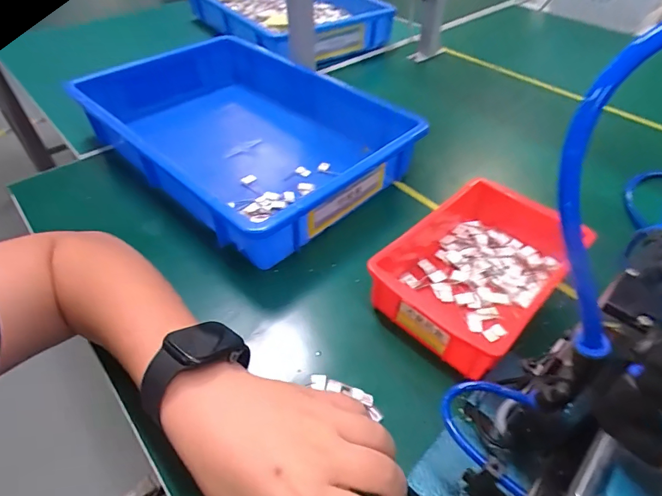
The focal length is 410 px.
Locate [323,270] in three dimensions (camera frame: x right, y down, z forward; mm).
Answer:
(-8, 24, 428)

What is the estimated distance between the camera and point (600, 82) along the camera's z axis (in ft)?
0.52

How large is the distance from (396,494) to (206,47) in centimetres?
64.9

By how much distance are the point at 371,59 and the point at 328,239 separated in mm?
512

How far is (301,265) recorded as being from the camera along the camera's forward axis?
435 mm

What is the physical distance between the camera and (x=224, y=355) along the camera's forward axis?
0.26m

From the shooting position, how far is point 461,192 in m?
0.43

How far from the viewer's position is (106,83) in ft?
1.80

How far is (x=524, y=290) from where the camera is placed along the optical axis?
0.41 meters

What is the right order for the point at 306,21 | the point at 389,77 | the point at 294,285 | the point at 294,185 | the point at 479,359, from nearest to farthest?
the point at 479,359 < the point at 294,285 < the point at 294,185 < the point at 306,21 < the point at 389,77

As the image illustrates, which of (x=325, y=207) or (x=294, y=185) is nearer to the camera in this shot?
(x=325, y=207)

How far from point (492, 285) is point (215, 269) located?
11.45 inches

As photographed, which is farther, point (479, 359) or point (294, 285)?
point (294, 285)

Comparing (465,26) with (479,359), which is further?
(465,26)

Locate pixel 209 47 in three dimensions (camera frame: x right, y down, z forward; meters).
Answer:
(-0.190, -0.314, 0.636)

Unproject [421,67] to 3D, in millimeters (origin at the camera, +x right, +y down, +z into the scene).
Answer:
(188, -377, 846)

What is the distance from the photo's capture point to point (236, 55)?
2.157 feet

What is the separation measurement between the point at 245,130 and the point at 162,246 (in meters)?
0.21

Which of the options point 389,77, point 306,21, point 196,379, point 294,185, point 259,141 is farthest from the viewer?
point 389,77

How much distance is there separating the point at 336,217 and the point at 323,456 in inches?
11.02

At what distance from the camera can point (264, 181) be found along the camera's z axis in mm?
526

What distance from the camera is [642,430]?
138 millimetres

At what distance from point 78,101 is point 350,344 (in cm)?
47.1
